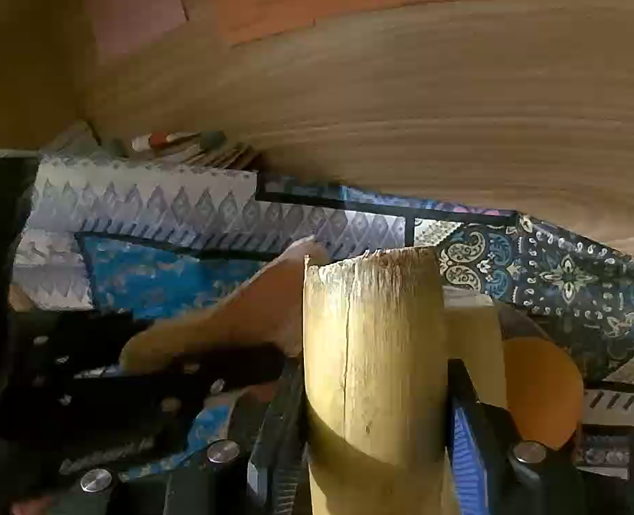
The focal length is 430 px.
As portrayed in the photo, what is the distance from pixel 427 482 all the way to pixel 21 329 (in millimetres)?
178

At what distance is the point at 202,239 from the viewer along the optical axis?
30.4cm

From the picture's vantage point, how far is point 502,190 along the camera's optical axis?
10.66 inches

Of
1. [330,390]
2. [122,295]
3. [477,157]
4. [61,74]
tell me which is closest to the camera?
[330,390]

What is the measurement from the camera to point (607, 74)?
186 millimetres

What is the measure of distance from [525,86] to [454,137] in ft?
0.20

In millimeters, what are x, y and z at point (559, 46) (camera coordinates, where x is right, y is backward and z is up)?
(134, -193, 123)

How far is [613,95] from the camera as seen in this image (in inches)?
7.51

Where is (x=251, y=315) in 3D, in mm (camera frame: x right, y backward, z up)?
(-30, -192, -26)

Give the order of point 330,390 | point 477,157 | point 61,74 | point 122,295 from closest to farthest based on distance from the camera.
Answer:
point 330,390 → point 477,157 → point 122,295 → point 61,74

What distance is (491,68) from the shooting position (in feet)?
0.74

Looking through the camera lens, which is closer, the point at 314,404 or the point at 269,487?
the point at 269,487

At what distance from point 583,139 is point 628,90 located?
0.147 ft

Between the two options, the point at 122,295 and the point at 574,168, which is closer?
the point at 574,168

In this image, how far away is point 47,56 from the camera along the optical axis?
40.1 cm

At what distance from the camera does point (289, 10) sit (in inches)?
10.47

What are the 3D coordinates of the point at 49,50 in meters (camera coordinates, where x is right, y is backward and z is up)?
(-0.336, -0.401, 0.250)

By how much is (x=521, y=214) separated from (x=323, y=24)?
19.0 centimetres

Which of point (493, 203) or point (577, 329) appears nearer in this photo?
point (577, 329)

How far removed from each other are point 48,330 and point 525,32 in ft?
0.96

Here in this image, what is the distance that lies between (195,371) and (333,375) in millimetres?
82

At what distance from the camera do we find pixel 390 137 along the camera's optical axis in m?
0.29

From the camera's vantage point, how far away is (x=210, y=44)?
1.041ft
